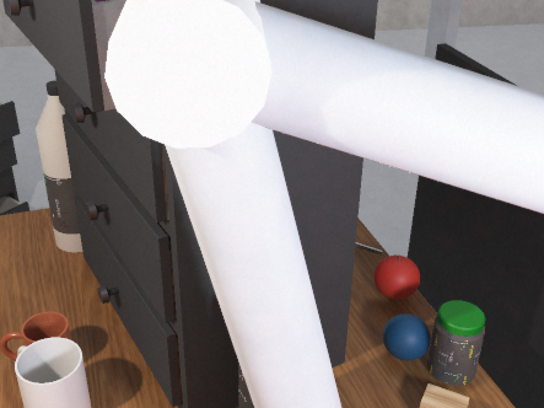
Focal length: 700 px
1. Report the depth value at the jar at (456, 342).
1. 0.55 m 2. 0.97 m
2
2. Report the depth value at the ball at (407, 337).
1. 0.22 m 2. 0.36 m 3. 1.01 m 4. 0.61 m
3
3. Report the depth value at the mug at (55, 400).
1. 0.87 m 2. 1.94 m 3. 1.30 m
1
